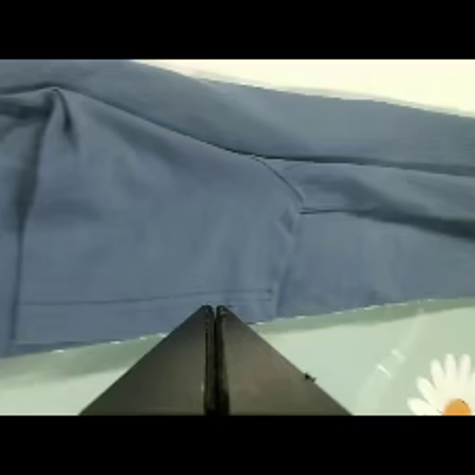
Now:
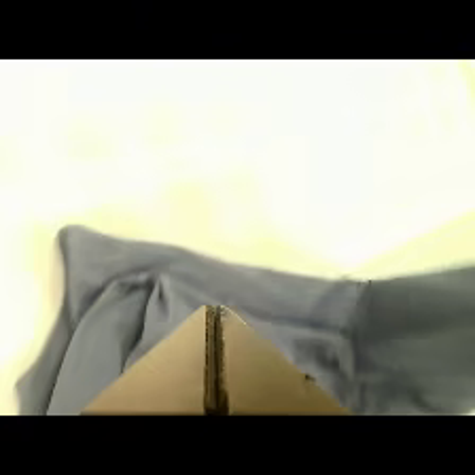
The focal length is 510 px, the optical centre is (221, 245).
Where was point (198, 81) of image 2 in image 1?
out of view
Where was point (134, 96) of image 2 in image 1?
out of view
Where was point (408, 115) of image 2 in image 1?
out of view
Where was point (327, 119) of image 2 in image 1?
out of view
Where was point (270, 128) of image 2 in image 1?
out of view
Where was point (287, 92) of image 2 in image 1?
out of view
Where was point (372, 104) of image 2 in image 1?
out of view
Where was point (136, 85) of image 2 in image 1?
out of view
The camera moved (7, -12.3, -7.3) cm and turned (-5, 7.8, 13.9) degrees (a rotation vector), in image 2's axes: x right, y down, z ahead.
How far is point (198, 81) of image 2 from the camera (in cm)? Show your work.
Match in image 1: out of view, so can't triangulate
Depth: about 52.5 cm
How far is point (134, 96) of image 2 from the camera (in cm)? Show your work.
Match in image 1: out of view, so can't triangulate
Depth: about 48.3 cm
